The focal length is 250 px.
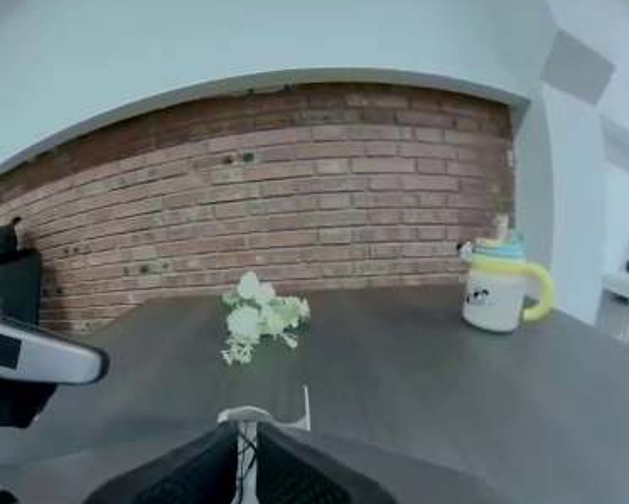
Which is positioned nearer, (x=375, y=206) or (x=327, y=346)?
(x=327, y=346)

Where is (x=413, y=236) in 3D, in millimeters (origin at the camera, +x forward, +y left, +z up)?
(942, -356, 59)

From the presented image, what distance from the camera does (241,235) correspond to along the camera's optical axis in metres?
0.872

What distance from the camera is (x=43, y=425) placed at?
0.150 m

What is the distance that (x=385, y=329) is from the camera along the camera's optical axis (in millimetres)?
487

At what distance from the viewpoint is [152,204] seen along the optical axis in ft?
2.688

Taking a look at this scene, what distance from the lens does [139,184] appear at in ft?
2.641

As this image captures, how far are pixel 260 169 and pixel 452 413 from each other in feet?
2.733

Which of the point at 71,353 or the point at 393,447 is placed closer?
the point at 71,353

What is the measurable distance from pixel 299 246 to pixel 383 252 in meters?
0.299

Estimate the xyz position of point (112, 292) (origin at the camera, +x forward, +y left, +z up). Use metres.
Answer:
(0.825, 0.822, -0.140)

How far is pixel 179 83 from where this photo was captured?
674mm

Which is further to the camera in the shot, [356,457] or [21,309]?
[21,309]

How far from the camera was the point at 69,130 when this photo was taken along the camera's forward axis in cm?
65.0

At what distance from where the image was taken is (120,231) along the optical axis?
0.810 meters

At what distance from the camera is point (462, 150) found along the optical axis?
0.933m

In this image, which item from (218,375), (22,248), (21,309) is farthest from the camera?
(22,248)

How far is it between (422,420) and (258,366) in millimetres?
232

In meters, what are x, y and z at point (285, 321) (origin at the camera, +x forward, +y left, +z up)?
(0.453, 0.049, -0.125)

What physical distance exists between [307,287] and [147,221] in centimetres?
64.7

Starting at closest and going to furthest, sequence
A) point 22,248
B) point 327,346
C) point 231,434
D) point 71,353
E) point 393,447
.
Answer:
point 231,434 → point 71,353 → point 393,447 → point 327,346 → point 22,248

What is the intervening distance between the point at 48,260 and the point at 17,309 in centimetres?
27.4

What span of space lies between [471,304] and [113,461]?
62.6 cm
